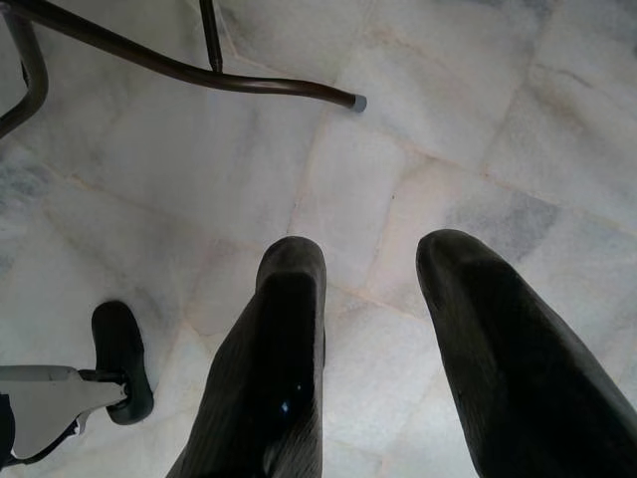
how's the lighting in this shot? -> fairly dim and soft
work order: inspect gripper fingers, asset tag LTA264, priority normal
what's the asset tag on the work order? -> LTA264
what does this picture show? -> two black gripper fingers over a pale marble-look floor, with a curved brown metal leg at the top left and a dark foot-like object at the lower left.
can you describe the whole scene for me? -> the camera looks down at a pale, marble-like tiled floor, with two dark gripper fingers reaching in from the bottom. a curved brown metal frame with a grey tip comes in at the top left. at the lower left there's a dark, rounded foot-like piece joined to a pale grey part.
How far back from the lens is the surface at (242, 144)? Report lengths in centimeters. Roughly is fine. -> 65 cm
